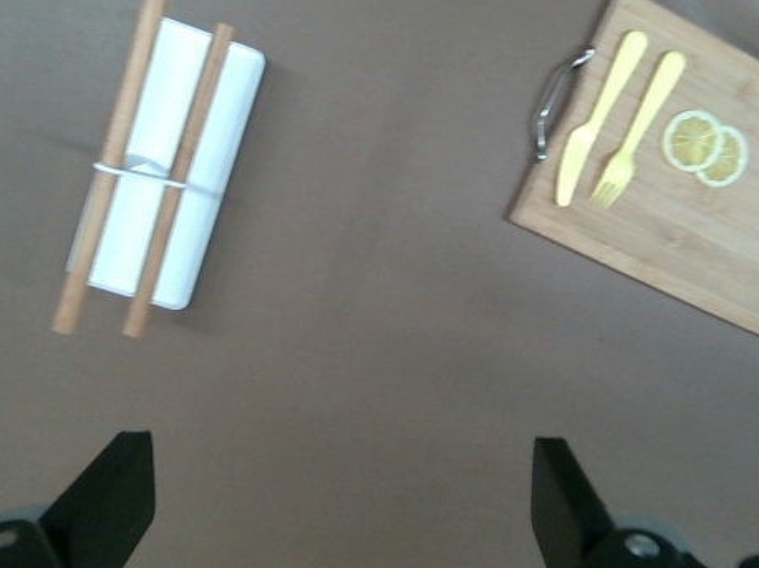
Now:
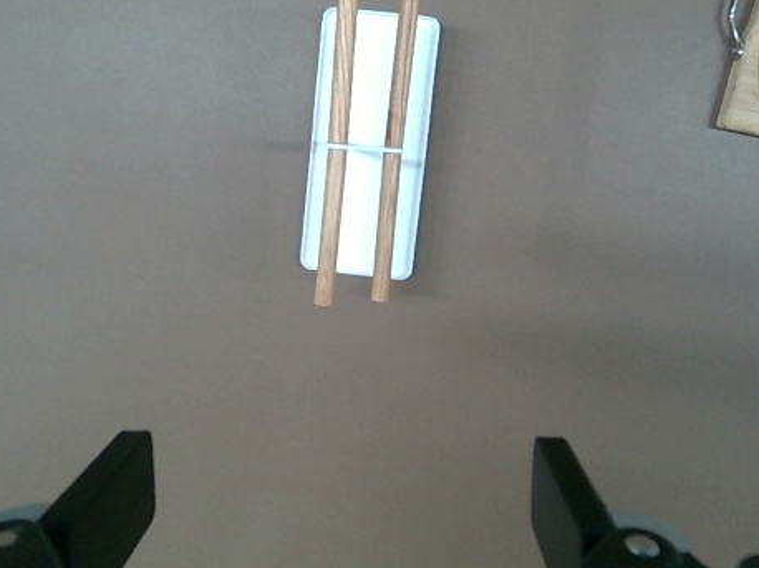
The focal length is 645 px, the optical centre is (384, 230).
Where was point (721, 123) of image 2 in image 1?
[514, 218]
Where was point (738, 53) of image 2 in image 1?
[539, 158]
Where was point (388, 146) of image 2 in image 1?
[170, 179]
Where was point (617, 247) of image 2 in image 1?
[396, 315]
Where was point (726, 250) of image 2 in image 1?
[496, 336]
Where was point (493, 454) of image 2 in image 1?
[236, 498]
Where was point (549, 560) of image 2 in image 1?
on the gripper
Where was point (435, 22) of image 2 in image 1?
[260, 56]
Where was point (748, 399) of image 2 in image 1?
[489, 477]
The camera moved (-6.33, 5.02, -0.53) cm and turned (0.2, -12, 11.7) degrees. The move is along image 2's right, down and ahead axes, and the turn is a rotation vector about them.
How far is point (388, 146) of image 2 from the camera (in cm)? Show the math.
In image 1: (170, 179)
Lens distortion: small
With the camera's turn undone = (170, 179) rotated by (-0.2, 12, -11.7) degrees = (306, 213)
Shift in x = 306 - 388 = -82 px
Pixels from centre = 306 - 384 = -78 px
Depth = (focal length * move right - pixels from centre * move ahead) / shift = (645 * (-6.33) - (-78) * (-0.53)) / (-82) = (-4082.85 - 41.34) / (-82) = -4124.19 / (-82) = 50.3 cm
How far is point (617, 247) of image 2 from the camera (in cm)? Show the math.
In image 1: (396, 315)
Lens distortion: small
With the camera's turn undone = (396, 315) rotated by (-0.2, 12, -11.7) degrees = (551, 301)
Shift in x = 551 - 617 = -66 px
Pixels from centre = 551 - 384 = 167 px
Depth = (focal length * move right - pixels from centre * move ahead) / shift = (645 * (-6.33) - 167 * (-0.53)) / (-66) = (-4082.85 - (-88.51)) / (-66) = -3994.34 / (-66) = 60.5 cm
